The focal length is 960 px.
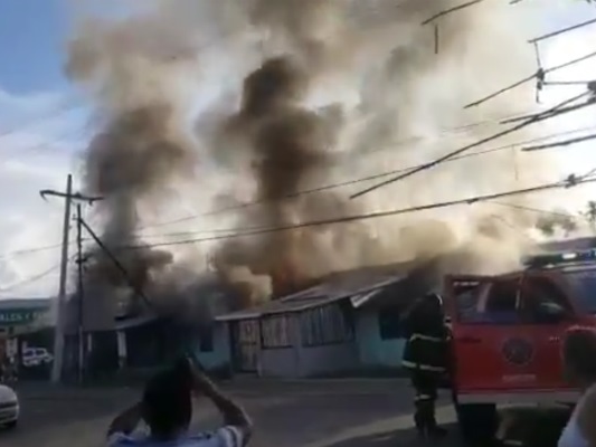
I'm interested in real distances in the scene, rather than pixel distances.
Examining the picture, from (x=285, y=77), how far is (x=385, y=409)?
17.9 metres

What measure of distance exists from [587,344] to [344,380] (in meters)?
21.2

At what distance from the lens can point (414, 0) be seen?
61.7ft

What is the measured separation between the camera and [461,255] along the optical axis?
103ft

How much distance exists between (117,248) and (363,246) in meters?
10.6

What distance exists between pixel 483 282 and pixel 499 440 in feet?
6.23

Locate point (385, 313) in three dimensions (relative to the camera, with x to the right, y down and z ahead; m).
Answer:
(2.76, 2.85, 30.53)

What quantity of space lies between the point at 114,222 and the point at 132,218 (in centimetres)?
76

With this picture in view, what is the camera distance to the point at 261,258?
122 feet

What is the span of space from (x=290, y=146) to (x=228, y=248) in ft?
21.6

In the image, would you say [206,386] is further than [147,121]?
No

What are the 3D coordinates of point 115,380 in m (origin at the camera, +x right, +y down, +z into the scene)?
(-6.86, 5.91, 36.28)

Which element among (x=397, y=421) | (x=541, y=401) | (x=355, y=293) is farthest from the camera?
(x=355, y=293)

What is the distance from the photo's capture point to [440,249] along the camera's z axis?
106ft

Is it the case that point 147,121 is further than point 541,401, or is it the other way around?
point 147,121

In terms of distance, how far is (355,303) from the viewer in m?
29.8

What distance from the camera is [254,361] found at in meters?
34.5

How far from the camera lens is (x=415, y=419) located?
1173 cm

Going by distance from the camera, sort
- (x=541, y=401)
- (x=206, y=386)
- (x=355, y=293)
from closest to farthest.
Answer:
(x=206, y=386) < (x=541, y=401) < (x=355, y=293)

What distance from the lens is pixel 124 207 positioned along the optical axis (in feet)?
127

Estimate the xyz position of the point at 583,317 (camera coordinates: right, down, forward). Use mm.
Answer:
(2757, 914, 9339)

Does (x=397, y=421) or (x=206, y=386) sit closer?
(x=206, y=386)

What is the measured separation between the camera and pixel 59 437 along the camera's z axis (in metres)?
15.2
